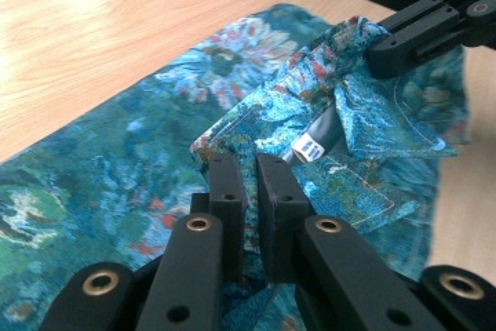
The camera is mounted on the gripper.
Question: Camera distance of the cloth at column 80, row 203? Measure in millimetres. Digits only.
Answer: 159

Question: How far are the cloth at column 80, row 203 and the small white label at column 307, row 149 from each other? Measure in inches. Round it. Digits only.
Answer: 5

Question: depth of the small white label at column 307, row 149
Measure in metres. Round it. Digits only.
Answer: 0.13

